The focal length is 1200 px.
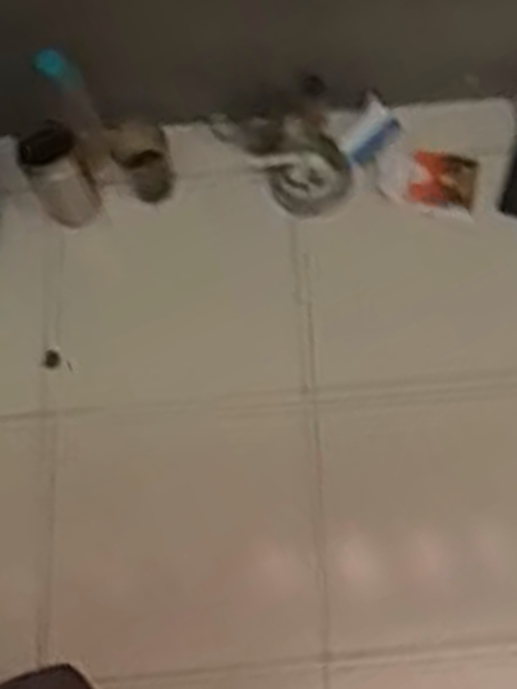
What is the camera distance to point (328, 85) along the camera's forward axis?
1.446 metres

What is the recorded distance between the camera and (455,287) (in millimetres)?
1392

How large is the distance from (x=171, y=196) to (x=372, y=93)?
27.8cm

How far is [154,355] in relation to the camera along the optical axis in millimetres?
1417

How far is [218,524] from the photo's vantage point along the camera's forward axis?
1342mm

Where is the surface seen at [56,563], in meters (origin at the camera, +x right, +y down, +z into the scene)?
(-0.215, 0.236, 1.346)

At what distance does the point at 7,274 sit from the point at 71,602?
15.92 inches

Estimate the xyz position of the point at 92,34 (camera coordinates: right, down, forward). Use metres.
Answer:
(-0.180, -0.338, 1.320)

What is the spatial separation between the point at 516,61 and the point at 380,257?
0.927 ft

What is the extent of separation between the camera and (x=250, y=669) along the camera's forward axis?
4.211 ft

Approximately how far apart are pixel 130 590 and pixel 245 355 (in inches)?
11.29

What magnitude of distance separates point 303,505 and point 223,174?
1.376 feet

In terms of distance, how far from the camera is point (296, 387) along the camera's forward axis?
4.480ft

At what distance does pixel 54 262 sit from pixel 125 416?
8.65 inches

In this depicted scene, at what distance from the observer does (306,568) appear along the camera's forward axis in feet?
4.300

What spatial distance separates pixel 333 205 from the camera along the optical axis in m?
1.449

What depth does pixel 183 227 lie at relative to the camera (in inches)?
57.60

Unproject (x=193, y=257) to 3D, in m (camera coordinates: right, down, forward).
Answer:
(-0.077, -0.105, 1.448)
